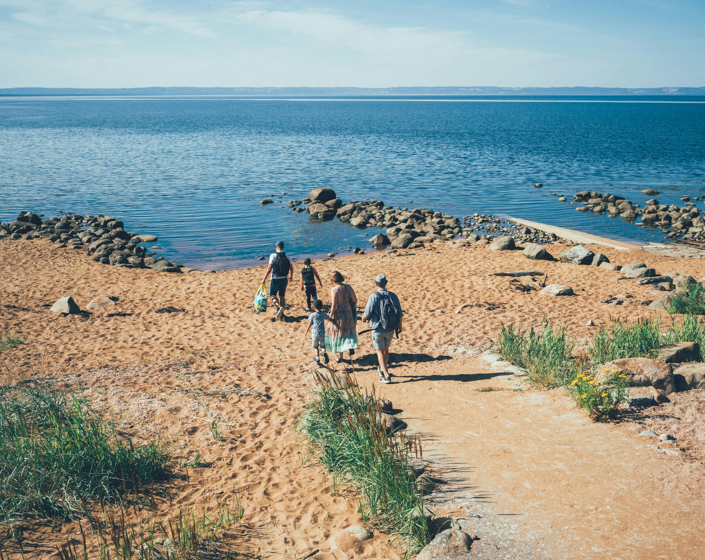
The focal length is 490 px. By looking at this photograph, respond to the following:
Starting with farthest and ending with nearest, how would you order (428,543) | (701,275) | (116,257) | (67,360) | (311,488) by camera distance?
(116,257)
(701,275)
(67,360)
(311,488)
(428,543)

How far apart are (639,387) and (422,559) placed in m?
4.82

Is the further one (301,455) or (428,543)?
(301,455)

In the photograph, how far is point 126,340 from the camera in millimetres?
11812

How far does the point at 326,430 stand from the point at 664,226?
84.6 ft

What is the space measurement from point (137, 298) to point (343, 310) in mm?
8624

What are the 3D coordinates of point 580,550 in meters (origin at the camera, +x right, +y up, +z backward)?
(2.21, -2.61, -4.78)

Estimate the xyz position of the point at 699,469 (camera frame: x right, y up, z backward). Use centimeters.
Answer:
(408, -223, -581)

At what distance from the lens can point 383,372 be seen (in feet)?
31.0

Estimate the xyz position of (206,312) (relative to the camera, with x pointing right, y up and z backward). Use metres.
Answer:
(-4.12, -0.92, -13.96)

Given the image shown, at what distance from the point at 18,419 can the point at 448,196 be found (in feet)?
101

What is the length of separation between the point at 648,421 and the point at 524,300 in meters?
7.22

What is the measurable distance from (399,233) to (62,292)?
15.1m

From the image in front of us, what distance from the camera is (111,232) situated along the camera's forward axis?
79.4 ft

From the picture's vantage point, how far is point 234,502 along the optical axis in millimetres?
6051

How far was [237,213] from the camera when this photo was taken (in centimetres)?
2995

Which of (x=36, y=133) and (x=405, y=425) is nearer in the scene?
(x=405, y=425)

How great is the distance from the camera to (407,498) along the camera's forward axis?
214 inches

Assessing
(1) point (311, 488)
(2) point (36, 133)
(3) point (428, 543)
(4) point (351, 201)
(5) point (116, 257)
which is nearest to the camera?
(3) point (428, 543)

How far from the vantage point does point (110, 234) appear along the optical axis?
77.6 feet

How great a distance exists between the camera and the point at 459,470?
6.32m

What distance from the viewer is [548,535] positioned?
5.02 meters
